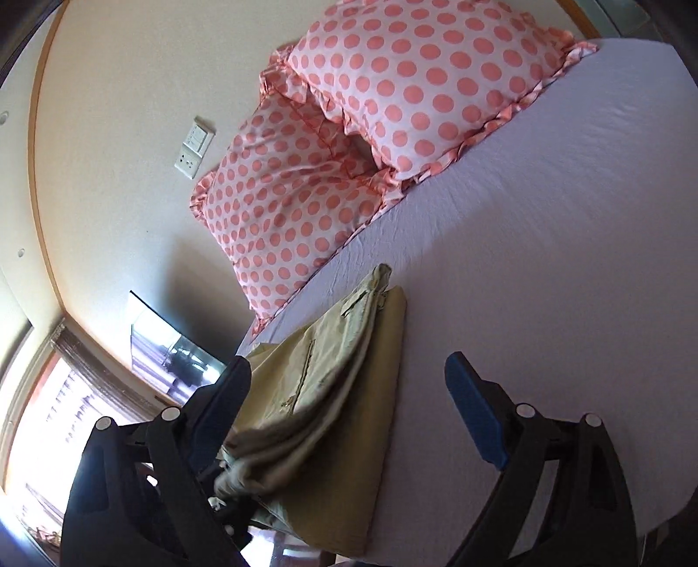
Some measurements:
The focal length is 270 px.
| depth reading for the spot at pixel (378, 132) | 0.376m |
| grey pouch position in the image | No grey pouch in this image |
| pixel of the dark TV screen | (175, 362) |
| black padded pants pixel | No black padded pants in view |
| the spot at pixel (373, 482) distance from viewpoint | 0.119m |
